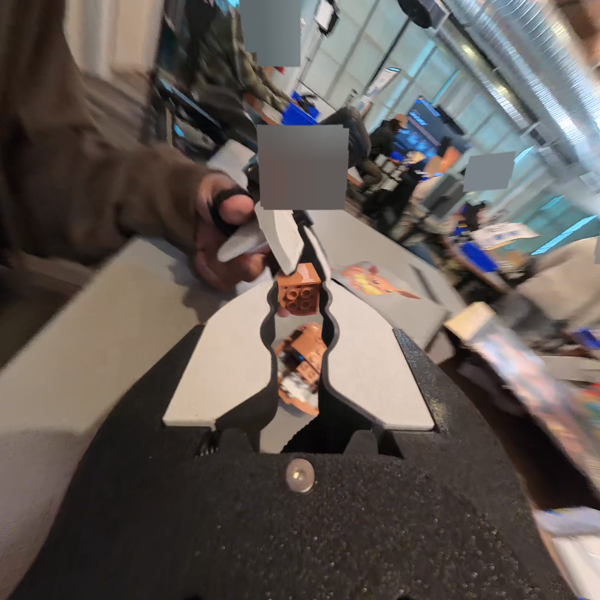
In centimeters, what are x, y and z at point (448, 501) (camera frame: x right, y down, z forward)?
(2.8, 3.8, 4.7)

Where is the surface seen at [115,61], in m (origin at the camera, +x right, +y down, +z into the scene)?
(-1.894, -2.444, 2.579)

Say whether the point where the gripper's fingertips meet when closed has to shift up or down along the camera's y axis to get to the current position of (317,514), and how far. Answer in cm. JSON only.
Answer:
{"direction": "down", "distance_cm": 4.7}

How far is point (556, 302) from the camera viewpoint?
239.1 cm

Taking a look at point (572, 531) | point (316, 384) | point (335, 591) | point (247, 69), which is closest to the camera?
point (335, 591)

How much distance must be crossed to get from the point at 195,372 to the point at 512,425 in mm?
547

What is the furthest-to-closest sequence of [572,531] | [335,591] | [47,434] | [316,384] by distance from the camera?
1. [572,531]
2. [316,384]
3. [47,434]
4. [335,591]

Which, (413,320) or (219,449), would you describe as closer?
(219,449)

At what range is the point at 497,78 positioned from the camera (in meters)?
4.503

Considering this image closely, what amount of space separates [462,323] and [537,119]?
7115 millimetres

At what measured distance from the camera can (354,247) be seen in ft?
1.870

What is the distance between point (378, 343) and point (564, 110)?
6.609 m

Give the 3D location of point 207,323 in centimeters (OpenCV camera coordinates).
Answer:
(-3.5, 0.9, 9.4)

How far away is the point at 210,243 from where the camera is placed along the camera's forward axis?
23.4 cm

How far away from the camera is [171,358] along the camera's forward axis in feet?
0.261

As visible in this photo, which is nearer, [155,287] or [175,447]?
[175,447]

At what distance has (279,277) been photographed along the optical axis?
0.143 m

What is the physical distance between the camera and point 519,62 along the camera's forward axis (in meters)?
3.795

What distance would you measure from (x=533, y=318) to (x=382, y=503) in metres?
3.757

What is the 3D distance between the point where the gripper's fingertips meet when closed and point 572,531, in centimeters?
41.9

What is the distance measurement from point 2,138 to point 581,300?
11.307 feet

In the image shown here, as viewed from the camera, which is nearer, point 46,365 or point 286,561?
point 286,561

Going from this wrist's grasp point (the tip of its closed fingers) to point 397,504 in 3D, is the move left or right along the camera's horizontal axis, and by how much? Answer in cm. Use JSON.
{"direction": "right", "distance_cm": 1.9}

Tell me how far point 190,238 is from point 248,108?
2.933 ft

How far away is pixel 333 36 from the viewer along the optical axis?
182.77 inches

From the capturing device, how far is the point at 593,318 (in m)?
2.336

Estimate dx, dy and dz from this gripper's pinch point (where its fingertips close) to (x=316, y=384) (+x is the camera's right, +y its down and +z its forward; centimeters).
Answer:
(1.4, 8.0, 7.0)
